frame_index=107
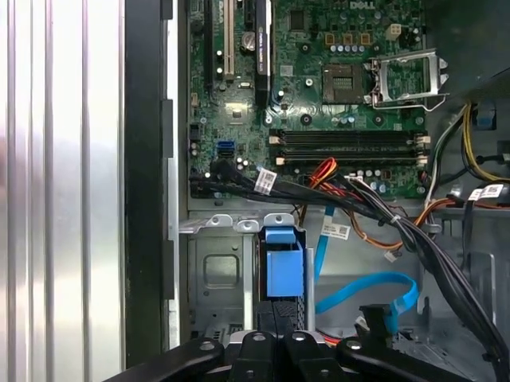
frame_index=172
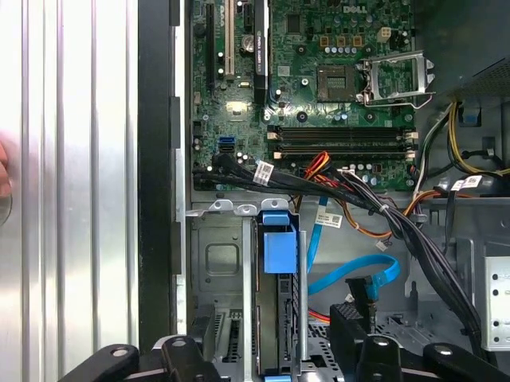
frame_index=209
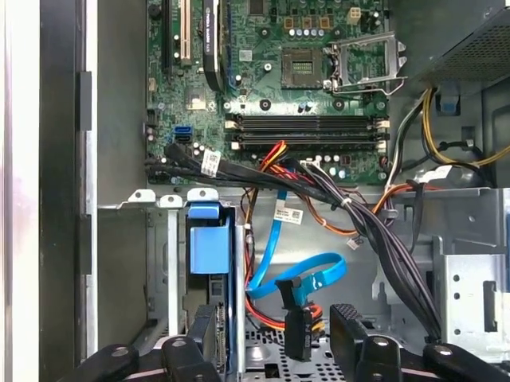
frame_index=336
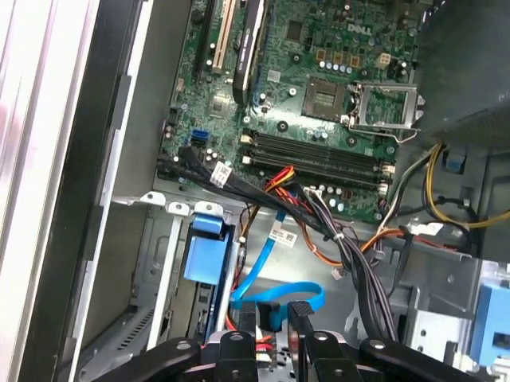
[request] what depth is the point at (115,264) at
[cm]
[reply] Approx. 26.9cm.
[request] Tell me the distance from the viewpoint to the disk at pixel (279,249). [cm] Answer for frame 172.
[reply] Approx. 20.2cm.
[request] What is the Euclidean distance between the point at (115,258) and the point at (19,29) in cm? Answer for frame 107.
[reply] Approx. 26.8cm.
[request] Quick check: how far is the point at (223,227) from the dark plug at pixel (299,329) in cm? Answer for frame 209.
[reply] Approx. 6.7cm.
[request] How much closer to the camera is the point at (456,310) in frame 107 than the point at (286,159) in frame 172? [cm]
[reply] 12.5cm.
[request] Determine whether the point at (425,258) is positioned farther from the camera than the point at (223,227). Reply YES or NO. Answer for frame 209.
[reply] YES.
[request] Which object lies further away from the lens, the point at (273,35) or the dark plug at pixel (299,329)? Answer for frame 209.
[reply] The point at (273,35).
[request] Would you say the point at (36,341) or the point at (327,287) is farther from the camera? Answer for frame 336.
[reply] The point at (327,287).
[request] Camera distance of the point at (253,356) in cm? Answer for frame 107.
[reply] Approx. 10.0cm.
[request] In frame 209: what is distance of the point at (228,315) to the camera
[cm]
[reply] Approx. 18.7cm.
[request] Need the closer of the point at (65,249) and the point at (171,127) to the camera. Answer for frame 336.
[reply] The point at (65,249).
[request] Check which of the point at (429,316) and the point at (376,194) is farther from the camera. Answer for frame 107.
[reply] The point at (429,316).
